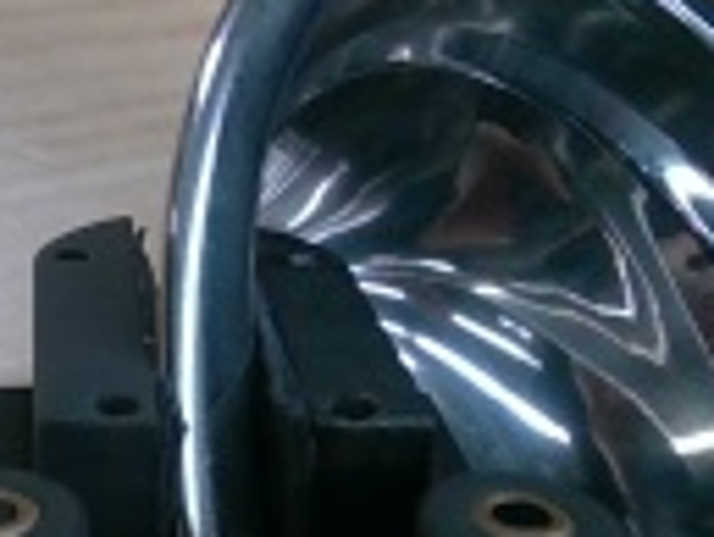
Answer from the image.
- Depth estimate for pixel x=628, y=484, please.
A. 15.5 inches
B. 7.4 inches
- B. 7.4 inches
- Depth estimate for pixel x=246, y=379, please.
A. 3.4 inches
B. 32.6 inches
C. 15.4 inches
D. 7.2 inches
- A. 3.4 inches
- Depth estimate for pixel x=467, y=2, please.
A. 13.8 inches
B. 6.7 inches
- B. 6.7 inches
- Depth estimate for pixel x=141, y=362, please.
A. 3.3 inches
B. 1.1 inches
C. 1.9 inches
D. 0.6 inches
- A. 3.3 inches
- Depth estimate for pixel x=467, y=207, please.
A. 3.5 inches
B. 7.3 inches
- B. 7.3 inches
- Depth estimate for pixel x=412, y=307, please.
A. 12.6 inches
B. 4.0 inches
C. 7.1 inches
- C. 7.1 inches
